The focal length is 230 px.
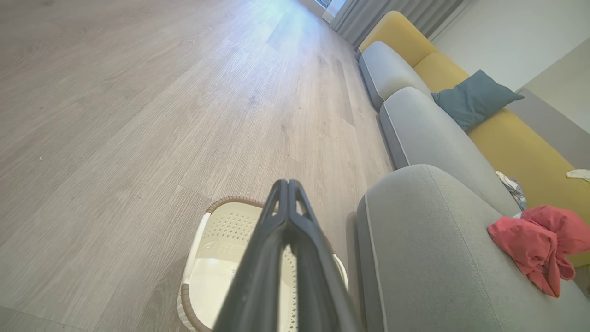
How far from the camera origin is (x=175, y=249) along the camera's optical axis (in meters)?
0.461

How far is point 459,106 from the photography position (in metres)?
1.653

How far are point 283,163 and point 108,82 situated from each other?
22.19 inches

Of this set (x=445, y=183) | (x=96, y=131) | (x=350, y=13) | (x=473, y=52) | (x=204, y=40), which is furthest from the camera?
(x=350, y=13)

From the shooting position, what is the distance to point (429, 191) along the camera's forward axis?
585 millimetres

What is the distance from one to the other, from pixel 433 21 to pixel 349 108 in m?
2.862

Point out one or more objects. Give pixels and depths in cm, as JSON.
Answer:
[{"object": "teal pillow", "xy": [470, 99], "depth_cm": 162.4}]

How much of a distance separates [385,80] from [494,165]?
3.241ft

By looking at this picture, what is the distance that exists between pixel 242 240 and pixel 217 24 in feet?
3.840

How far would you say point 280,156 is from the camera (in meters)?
0.831

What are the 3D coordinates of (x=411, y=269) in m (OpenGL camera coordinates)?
(0.271, -0.252, -0.501)

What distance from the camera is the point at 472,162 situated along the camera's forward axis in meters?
1.069

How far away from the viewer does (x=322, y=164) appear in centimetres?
95.1

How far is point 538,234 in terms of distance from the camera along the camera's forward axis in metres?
0.434

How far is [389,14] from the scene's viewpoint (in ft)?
8.510

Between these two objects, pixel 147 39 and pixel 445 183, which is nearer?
pixel 445 183

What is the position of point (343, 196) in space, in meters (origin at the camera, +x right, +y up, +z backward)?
(0.204, -0.151, -0.897)

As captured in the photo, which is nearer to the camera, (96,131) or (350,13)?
(96,131)
